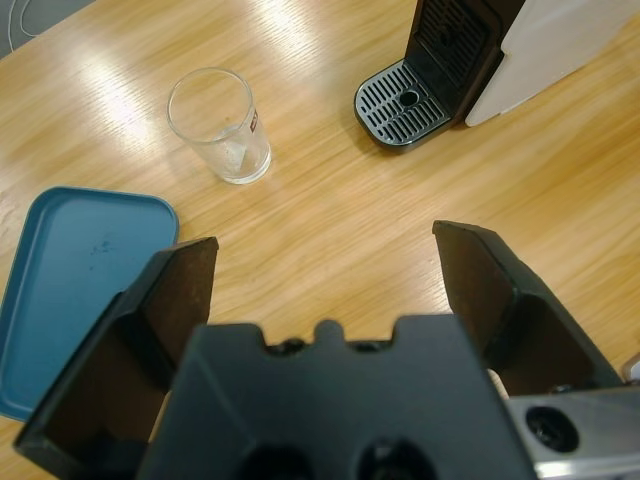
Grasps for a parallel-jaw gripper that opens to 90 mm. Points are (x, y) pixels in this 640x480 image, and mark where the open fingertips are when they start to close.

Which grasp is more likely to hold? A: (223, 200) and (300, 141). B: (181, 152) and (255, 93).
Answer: B

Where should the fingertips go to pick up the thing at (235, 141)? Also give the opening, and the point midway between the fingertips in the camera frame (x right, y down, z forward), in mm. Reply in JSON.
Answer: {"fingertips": [[176, 148], [262, 97]], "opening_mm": 90, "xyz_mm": [-97, -123, 269]}

